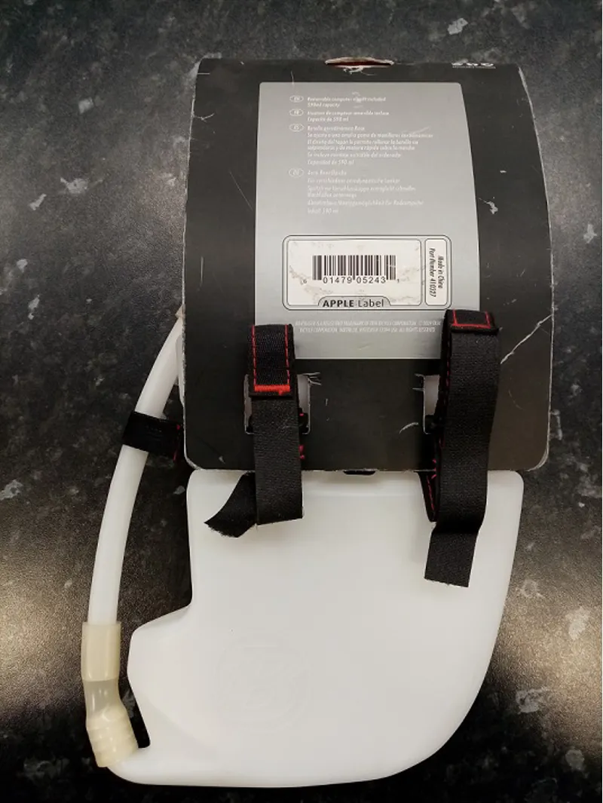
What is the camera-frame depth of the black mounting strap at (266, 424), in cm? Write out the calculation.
Edge pixels: (254, 326), (254, 526)
True span across the view ≈ 7.7 cm
Apparent span = 526 − 326 = 200 px
Focal length ≈ 600 px
Distance from the camera = focal length × true span / apparent span = 600 × 7.7 / 200 = 23.1 cm
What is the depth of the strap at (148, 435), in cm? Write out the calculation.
Edge pixels: (124, 428), (182, 443)
True span across the view ≈ 2.6 cm
Apparent span = √((182 − 124)² + (443 − 428)²) = 60 px
Distance from the camera = focal length × true span / apparent span = 600 × 2.6 / 60 = 26.0 cm
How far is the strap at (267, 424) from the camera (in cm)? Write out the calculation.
Edge pixels: (285, 324), (236, 538)
True span across the view ≈ 8.4 cm
Apparent span = √((285 − 236)² + (538 − 324)²) = 220 px
Distance from the camera = focal length × true span / apparent span = 600 × 8.4 / 220 = 22.9 cm
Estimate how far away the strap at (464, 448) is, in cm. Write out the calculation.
Edge pixels: (471, 311), (444, 582)
True span across the view ≈ 10.2 cm
Apparent span = √((471 − 444)² + (582 − 311)²) = 272 px
Distance from the camera = focal length × true span / apparent span = 600 × 10.2 / 272 = 22.5 cm
